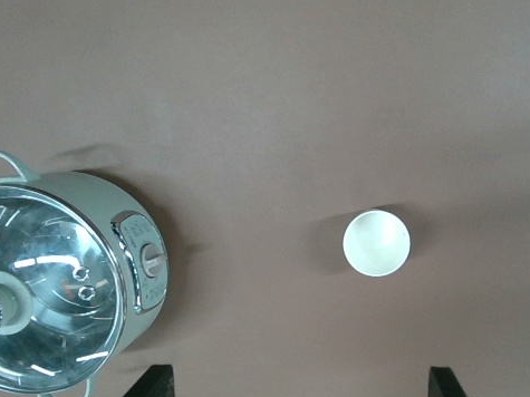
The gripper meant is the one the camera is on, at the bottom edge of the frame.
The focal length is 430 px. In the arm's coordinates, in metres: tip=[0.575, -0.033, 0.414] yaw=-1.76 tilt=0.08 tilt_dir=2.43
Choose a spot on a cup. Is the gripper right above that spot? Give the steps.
Cup: at (375, 243)
Spot straight below the gripper: (333, 222)
Gap right in the picture ≈ 0.051 m
Gap up in the picture ≈ -0.015 m
Picture right, in the arm's axes = (cos(yaw), sin(yaw)) = (cos(-1.76), sin(-1.76)) = (-0.188, -0.982)
Picture up, in the arm's axes = (-sin(yaw), cos(yaw)) = (0.982, -0.188)
Move = gap right × picture right + gap up × picture up = 0.051 × (-0.188, -0.982) + (-0.015) × (0.982, -0.188) = (-0.024, -0.047) m
Goal = tip + move = (0.575, -0.033) + (-0.024, -0.047) = (0.551, -0.080) m
Length of the move = √((-0.024)² + (-0.047)²) = 0.053 m
Lined up (within 0.02 m)? 0.053 ≥ 0.02, so no
